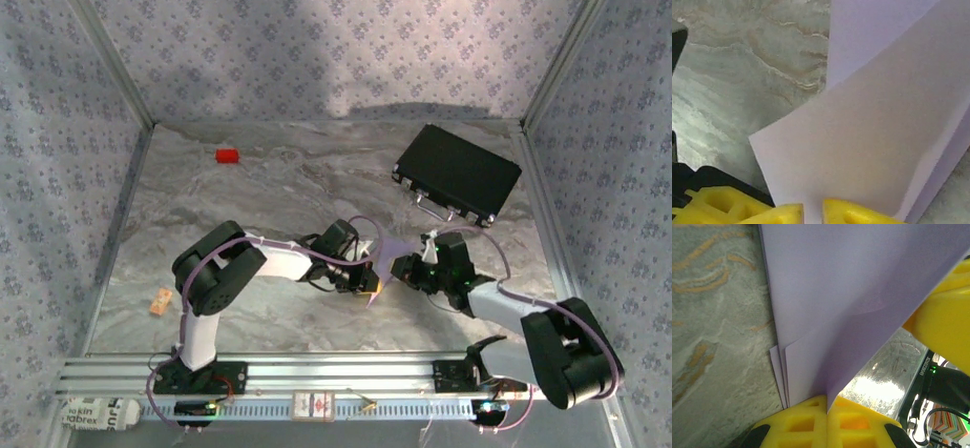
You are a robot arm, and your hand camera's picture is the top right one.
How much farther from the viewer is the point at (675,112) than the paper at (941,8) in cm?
About 14.6 centimetres.

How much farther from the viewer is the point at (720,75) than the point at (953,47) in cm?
About 9.5 centimetres.

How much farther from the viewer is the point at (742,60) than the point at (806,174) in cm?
About 6.8 centimetres.

